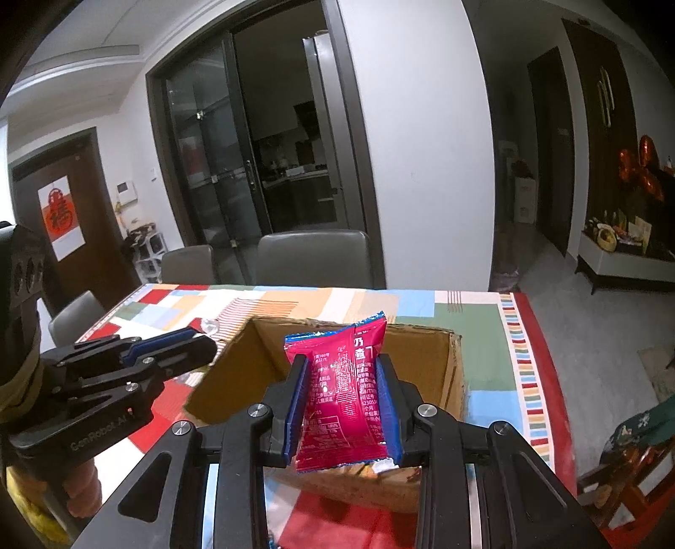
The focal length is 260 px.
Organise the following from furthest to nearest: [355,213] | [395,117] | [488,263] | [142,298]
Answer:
[355,213]
[488,263]
[395,117]
[142,298]

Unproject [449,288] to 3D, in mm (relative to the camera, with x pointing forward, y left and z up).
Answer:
(1365, -604, 15)

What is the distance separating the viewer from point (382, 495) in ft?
0.468

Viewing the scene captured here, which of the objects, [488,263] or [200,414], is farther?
[488,263]

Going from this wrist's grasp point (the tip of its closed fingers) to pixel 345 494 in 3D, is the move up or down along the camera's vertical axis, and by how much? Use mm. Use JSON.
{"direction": "down", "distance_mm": 137}

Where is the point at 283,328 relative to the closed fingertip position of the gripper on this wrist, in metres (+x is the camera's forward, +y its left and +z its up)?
(0.158, 0.067, -0.006)

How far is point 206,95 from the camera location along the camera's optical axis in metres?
1.190

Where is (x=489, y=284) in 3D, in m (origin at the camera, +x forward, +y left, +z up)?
(1.281, -0.822, 0.034)

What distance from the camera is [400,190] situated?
1.163 metres

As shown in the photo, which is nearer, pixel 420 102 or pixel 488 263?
pixel 420 102

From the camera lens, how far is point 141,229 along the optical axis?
170.0 cm

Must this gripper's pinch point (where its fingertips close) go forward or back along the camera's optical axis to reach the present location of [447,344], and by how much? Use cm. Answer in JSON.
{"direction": "forward", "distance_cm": 10.1}

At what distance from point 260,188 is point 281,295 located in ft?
3.675

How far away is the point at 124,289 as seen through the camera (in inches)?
68.08

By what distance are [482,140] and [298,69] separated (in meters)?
2.981

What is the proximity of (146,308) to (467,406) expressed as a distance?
3.242 feet

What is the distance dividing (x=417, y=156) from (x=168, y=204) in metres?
1.802

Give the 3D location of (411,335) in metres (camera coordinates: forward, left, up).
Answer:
(0.238, -0.066, -0.042)

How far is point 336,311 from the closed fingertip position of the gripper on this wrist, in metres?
0.417

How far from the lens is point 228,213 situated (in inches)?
66.15

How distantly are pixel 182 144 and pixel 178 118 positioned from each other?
222mm

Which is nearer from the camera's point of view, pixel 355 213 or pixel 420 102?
pixel 420 102

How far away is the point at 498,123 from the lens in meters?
2.436

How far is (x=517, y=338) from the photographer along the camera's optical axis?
37.3 cm

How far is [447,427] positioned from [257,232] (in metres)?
1.801

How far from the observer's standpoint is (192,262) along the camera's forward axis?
33.54 inches

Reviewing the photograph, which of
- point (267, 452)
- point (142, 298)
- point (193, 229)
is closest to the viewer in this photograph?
point (267, 452)
